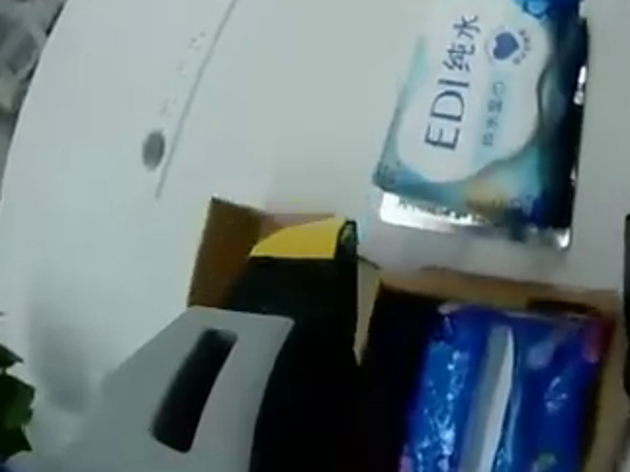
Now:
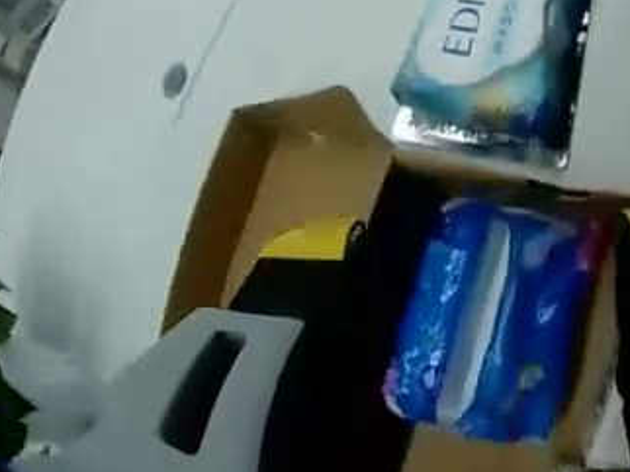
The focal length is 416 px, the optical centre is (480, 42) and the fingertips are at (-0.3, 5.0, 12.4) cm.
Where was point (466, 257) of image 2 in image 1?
[469, 360]
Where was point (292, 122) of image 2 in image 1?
[271, 221]
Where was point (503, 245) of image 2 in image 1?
[506, 351]
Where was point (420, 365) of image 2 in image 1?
[433, 454]
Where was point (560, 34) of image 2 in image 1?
[555, 105]
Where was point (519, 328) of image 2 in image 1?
[528, 424]
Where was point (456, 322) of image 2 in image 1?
[465, 418]
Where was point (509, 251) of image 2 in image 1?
[513, 357]
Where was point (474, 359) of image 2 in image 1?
[486, 448]
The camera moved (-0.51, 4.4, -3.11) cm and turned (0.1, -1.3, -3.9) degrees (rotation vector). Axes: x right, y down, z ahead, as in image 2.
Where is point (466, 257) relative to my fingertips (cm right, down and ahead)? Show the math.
Same point in image 1: (469, 360)
Lens distortion: too large to triangulate
Estimated depth ≈ 18.8 cm
Right of the camera ≈ -0.7 cm
Down from the camera ≈ 10.7 cm
From the fingertips = (right, down, depth) − fingertips = (-0.7, 10.7, 18.8) − (-0.3, 5.0, 12.4) = (-0.4, 5.7, 6.4) cm
Would the fingertips close on that exact spot? no
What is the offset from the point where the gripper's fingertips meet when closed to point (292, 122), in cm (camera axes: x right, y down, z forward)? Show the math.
Same point in image 1: (271, 221)
Lens distortion: too large to triangulate
Estimated depth ≈ 22.9 cm
Right of the camera ≈ -11.3 cm
Down from the camera ≈ 4.8 cm
From the fingertips = (right, down, depth) − fingertips = (-11.3, 4.8, 22.9) − (-0.3, 5.0, 12.4) = (-11.0, -0.2, 10.5) cm
Would the fingertips close on that exact spot? no
